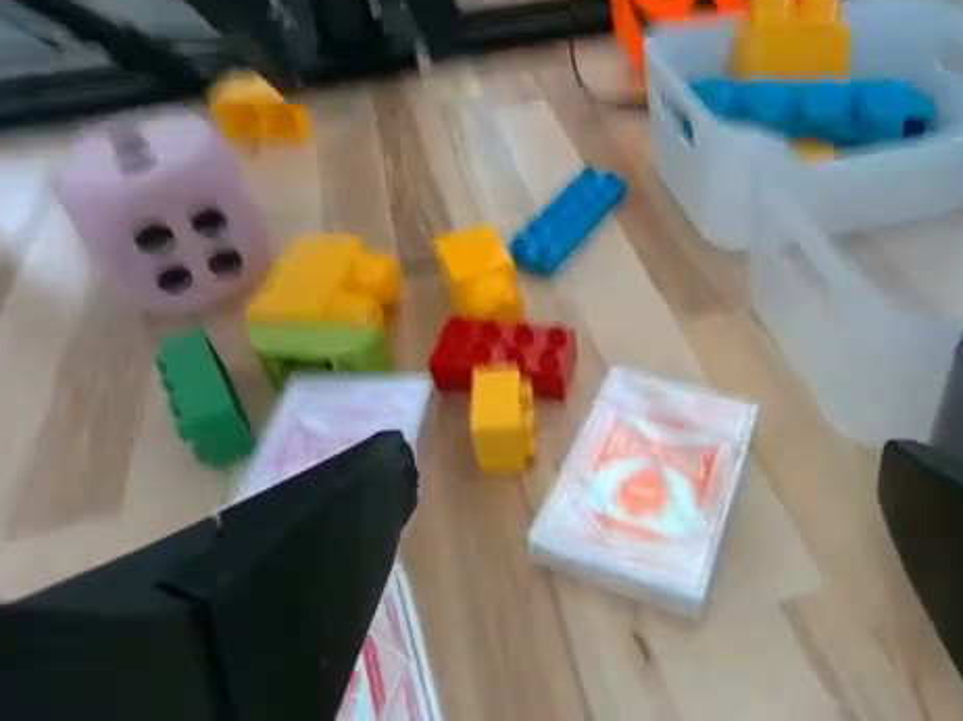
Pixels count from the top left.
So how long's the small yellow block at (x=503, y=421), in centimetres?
4.4 cm.
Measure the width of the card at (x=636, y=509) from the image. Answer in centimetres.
6.4 cm.
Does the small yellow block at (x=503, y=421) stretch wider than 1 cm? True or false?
True.
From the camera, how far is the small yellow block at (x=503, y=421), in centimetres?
26.9 cm.
